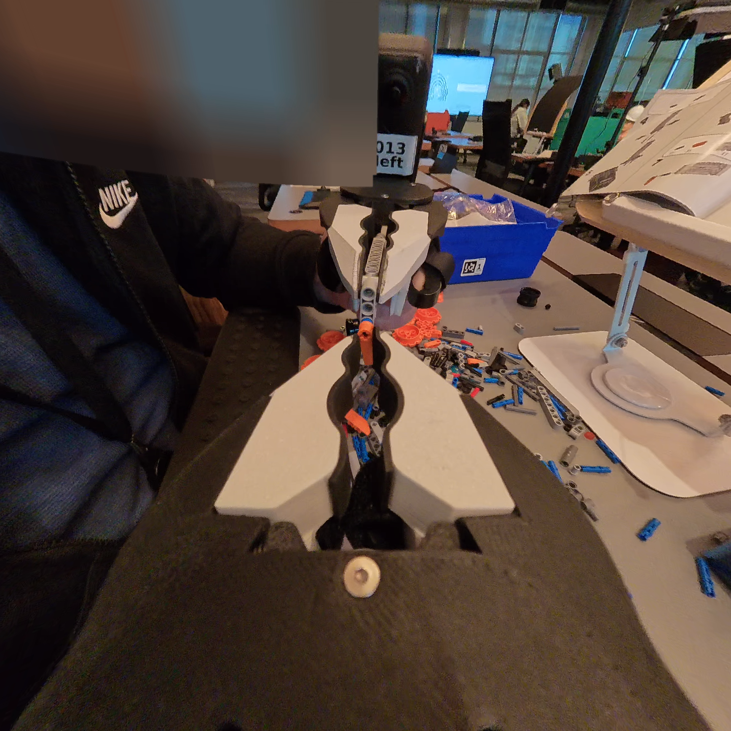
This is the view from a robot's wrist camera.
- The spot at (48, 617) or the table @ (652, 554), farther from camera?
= table @ (652, 554)
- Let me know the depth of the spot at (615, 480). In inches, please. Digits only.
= 10.3
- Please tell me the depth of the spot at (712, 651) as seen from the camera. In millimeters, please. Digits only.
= 179
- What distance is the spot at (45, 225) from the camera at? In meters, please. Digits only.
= 0.191
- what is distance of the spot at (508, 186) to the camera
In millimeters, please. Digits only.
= 2503
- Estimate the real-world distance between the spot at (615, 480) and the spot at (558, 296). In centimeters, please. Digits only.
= 35.6
